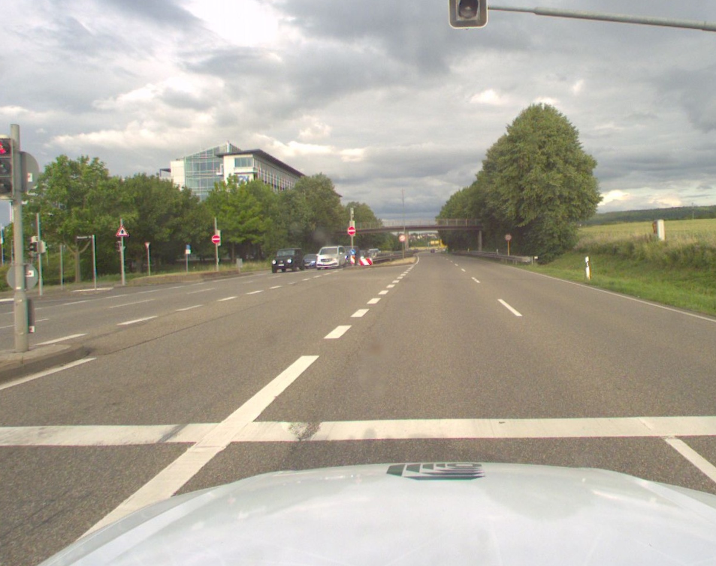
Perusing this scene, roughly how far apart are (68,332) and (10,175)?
16.3ft

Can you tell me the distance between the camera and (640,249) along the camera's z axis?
28.6 meters

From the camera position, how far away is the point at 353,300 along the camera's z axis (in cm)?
1738

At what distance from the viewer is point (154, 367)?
814 centimetres

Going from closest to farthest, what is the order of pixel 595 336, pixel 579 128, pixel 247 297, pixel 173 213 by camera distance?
pixel 595 336 < pixel 247 297 < pixel 579 128 < pixel 173 213

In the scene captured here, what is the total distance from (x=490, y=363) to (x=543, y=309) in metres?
6.75

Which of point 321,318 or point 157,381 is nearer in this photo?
point 157,381

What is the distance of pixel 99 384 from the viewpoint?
7.28 meters

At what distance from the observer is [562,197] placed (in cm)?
4486

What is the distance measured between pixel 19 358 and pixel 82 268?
56.0 m

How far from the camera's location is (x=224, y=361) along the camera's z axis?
8.49m

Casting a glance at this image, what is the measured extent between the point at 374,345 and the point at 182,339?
3644 mm

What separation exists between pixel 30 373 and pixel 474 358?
5.72 meters

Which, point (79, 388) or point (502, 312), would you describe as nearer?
point (79, 388)

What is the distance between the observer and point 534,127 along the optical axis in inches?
1820

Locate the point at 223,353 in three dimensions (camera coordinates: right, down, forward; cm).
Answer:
(-194, 102, 908)

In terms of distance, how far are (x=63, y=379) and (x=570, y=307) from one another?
1056 cm

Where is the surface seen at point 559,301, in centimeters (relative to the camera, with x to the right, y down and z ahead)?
(547, 51, 1513)

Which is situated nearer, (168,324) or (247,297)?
(168,324)

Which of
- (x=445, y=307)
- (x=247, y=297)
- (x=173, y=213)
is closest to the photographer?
(x=445, y=307)

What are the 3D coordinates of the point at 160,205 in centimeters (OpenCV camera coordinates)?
(-1877, -755, 5901)

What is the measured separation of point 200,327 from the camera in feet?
40.8

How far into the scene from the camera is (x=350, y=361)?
7.93m
